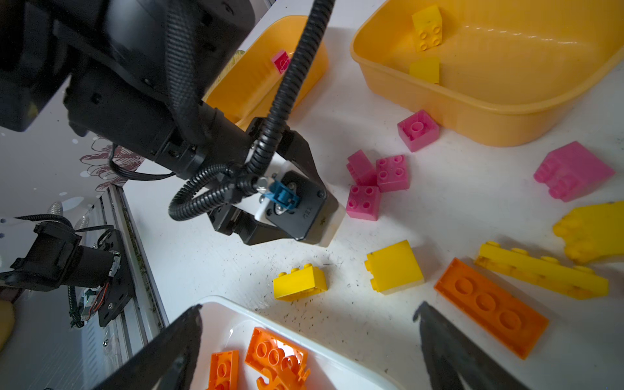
Prompt: Which way should you move, and how far in each direction, so you point directly at the yellow-orange plastic tub at x=523, y=54 (cm)? Number only. Count right and up as positive.
Response: 24, 11

Prompt: Is the small pink studded plastic cube at x=365, y=197 less than 40 cm from where the fingers end?
Response: yes

Prompt: Quick one: lateral offset from the jaws to the yellow block at x=540, y=275 (cm)? Number only. Use signs: + is right.
Response: 16

Prompt: Distance the end effector must still advance to draw level with the yellow block at x=540, y=275 (cm)? Number only.
Response: 5

Prompt: Project the fingertip-to-yellow-orange plastic tub at x=523, y=54 vector onto the approach axis: how long is it (cm)? Number only.
Response: 22

